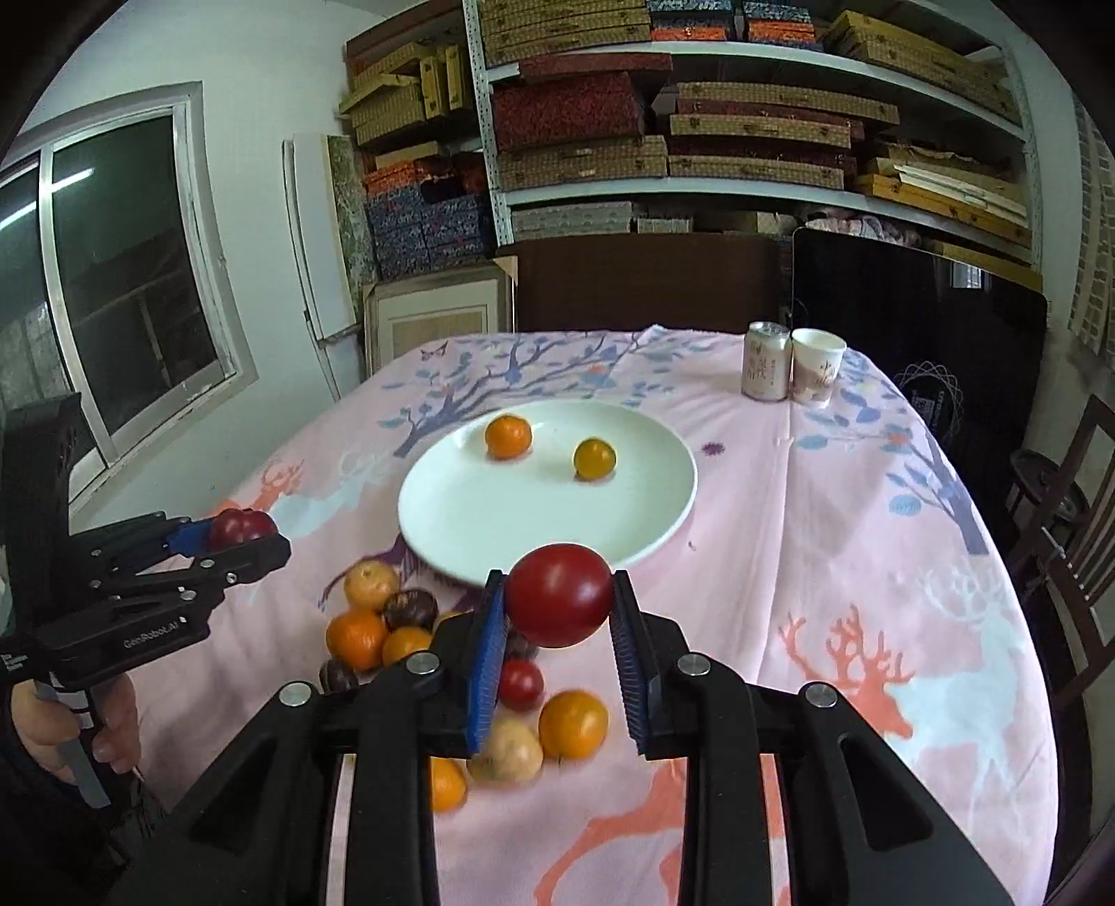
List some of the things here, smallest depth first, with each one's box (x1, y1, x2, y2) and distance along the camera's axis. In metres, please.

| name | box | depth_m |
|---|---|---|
| dark purple round fruit | [318, 658, 360, 693] | 0.209 |
| dark purple round fruit | [504, 630, 539, 661] | 0.247 |
| dark purple round fruit | [383, 589, 438, 631] | 0.277 |
| white plate | [399, 400, 698, 585] | 0.375 |
| white paper cup | [790, 328, 847, 408] | 0.428 |
| beverage can | [741, 321, 792, 402] | 0.468 |

